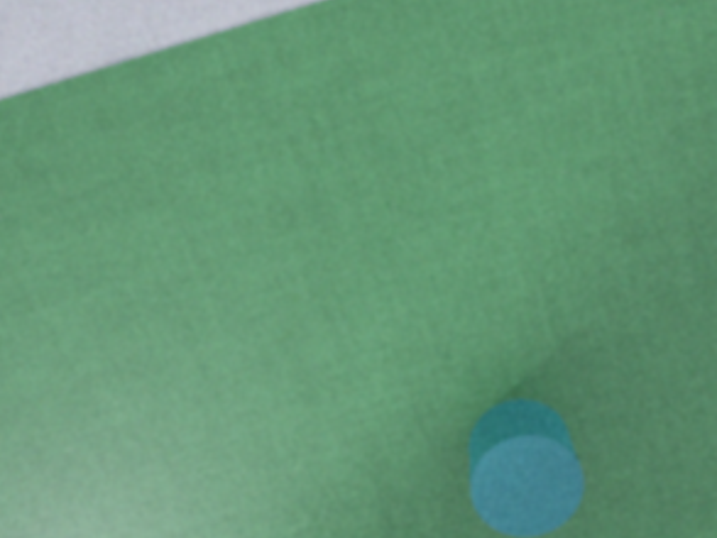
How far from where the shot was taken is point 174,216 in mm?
215

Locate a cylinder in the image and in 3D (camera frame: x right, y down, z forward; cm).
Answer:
(524, 468), at (4.5, 5.4, 19.0)

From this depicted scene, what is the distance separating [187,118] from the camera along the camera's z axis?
8.26 inches

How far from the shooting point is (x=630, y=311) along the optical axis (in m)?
0.204

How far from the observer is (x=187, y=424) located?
0.228 m

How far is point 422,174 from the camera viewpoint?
20.4cm

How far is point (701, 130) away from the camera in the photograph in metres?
0.192

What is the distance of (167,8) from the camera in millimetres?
206
